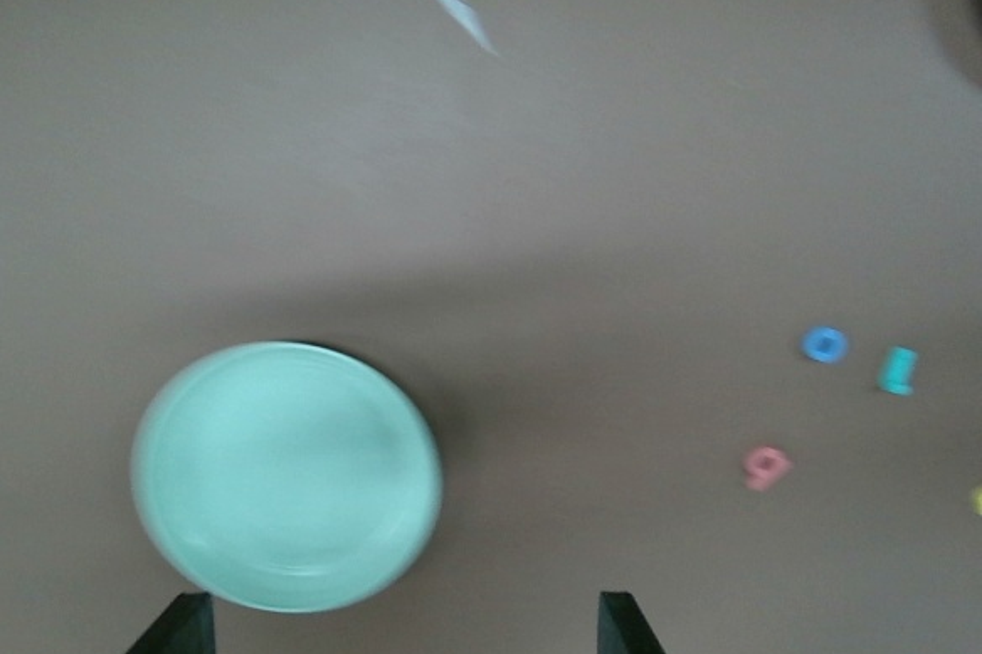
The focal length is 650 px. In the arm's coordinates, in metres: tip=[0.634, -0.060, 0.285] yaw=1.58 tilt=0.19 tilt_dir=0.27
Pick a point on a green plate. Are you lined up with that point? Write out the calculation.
Green plate: at (288, 463)
Where the gripper would land: (411, 336)
Offset right in the image ≈ -0.090 m
Offset up in the image ≈ -0.086 m
Image right, in the arm's axes = (cos(yaw), sin(yaw)) = (cos(1.58), sin(1.58)) = (-0.009, 1.000)
Image up, in the arm's axes = (-sin(yaw), cos(yaw)) = (-1.000, -0.009)
Move = offset right · image right + offset up · image up = -0.090 · (-0.009, 1.000) + (-0.086) · (-1.000, -0.009) = (0.087, -0.089) m
Target = tip + move = (0.634, -0.060) + (0.087, -0.089) = (0.721, -0.149) m
Length of the move = √(0.087² + (-0.089)²) = 0.124 m
Lined up (within 0.02 m)? 0.124 ≥ 0.02, so no
